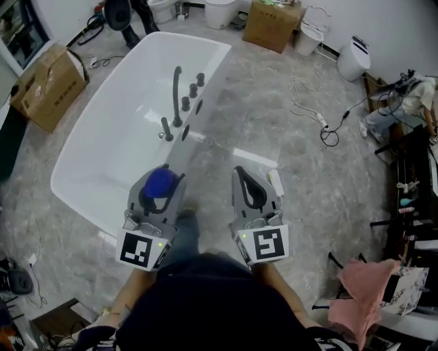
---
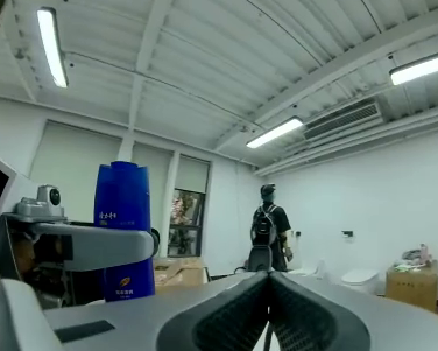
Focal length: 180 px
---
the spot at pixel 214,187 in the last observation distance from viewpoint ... 3.79 metres
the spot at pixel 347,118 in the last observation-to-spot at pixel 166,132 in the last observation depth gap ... 1.44 metres
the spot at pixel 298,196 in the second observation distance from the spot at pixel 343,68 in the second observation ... 2.57 metres
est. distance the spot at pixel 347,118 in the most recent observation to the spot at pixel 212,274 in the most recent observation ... 3.65 metres
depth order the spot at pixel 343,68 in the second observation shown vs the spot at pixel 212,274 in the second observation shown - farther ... The spot at pixel 212,274 in the second observation shown
